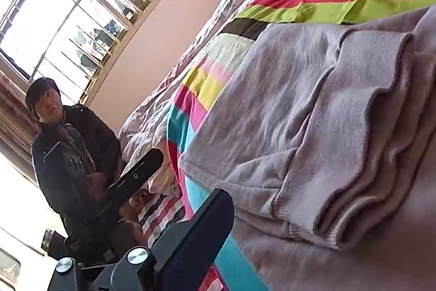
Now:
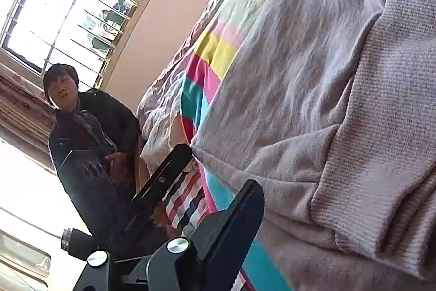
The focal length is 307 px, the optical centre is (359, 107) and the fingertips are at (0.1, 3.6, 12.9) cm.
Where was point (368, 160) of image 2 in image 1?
[315, 172]
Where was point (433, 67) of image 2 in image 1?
[360, 108]
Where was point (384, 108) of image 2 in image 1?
[329, 136]
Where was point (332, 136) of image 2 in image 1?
[292, 156]
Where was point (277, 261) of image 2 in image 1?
[244, 251]
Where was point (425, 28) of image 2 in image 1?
[361, 80]
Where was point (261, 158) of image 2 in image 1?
[239, 171]
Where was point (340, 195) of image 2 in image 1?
[295, 197]
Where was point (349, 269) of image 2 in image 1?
[297, 252]
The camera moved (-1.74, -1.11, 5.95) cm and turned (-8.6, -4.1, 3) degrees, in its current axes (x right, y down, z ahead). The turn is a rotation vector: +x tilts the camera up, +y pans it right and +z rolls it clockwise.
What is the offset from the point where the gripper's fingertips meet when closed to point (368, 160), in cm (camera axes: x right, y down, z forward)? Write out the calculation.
Same point in image 1: (315, 172)
Lens distortion: small
Corrected for the turn = (315, 172) rotated by (8.6, 4.1, -3) degrees = (340, 126)
Parallax in y = 126 - 160 = -34 px
Pixels from centre = 126 - 107 = 19 px
Depth = (focal length · move down - pixels from centre · move ahead) / parallax = (307 · (-1.11) - 19 · 5.95) / (-34) = (-340.77 - 113.05) / (-34) = -453.82 / (-34) = 13.3 cm
Right of the camera = (x - centre x) · depth / focal length = (368 - 359) · 13.3 / 307 = 0.4 cm
Down from the camera = (y - centre y) · depth / focal length = (160 - 107) · 13.3 / 307 = 2.3 cm
From the fingertips = (right, down, depth) - fingertips = (0.4, 2.3, 13.3) - (0.1, 3.6, 12.9) = (0.3, -1.3, 0.4) cm
Between the fingers? maybe
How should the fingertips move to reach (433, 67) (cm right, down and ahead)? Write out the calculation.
Same point in image 1: (360, 108)
Lens distortion: small
Corrected for the turn = (360, 108) rotated by (8.6, 4.1, -3) degrees = (381, 61)
Parallax in x = 381 - 433 = -52 px
Pixels from centre = 381 - 359 = 22 px
Depth = (focal length · move right - pixels from centre · move ahead) / parallax = (307 · (-1.74) - 22 · 5.95) / (-52) = (-534.18 - 130.9) / (-52) = -665.08 / (-52) = 12.8 cm
Right of the camera = (x - centre x) · depth / focal length = (433 - 359) · 12.8 / 307 = 3.1 cm
Down from the camera = (y - centre y) · depth / focal length = (67 - 107) · 12.8 / 307 = -1.7 cm
From the fingertips = (right, down, depth) - fingertips = (3.1, -1.7, 12.8) - (0.1, 3.6, 12.9) = (3.0, -5.3, -0.1) cm
Between the fingers? no
